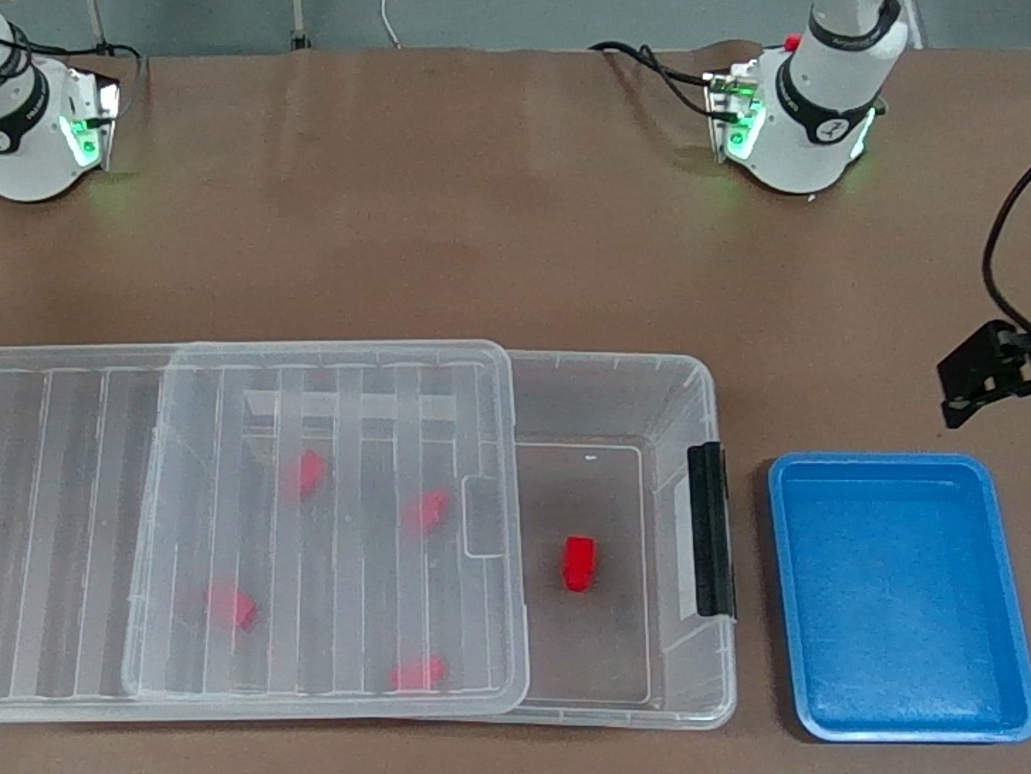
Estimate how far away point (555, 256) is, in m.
1.26
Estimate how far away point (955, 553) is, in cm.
110.2
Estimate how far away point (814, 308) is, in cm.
122.5
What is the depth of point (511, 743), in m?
1.03
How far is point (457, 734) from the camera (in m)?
1.04
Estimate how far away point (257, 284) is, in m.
1.25
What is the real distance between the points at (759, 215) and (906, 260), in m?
0.20
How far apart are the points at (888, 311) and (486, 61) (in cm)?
66.2
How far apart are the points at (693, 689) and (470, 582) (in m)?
0.33
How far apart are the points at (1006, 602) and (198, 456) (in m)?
0.91
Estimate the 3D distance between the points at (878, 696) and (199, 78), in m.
1.22
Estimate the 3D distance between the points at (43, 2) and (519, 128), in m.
1.87
